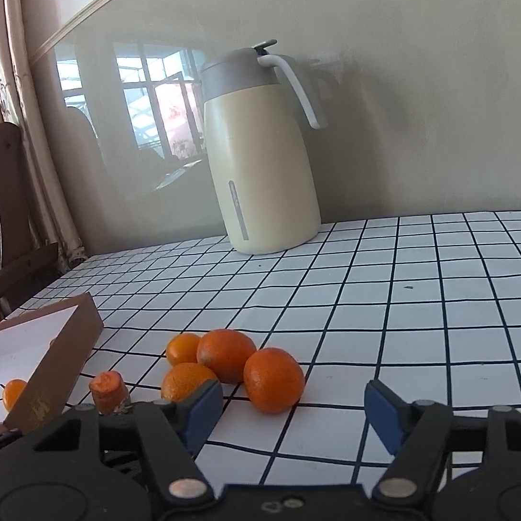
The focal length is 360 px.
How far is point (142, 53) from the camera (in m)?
0.49
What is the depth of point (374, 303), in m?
0.30
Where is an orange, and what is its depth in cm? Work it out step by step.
Pixel: (274, 380)
Edges: (254, 354), (291, 406)
Apparent size = √((291 - 254)² + (406 - 354)²) = 64 px
True size ≈ 3.8 cm
Depth = focal length · true size / apparent size = 360 · 3.8 / 64 = 21.4 cm
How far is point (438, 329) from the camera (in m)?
0.25
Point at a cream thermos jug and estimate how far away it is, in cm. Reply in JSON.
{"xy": [255, 147], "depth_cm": 40.0}
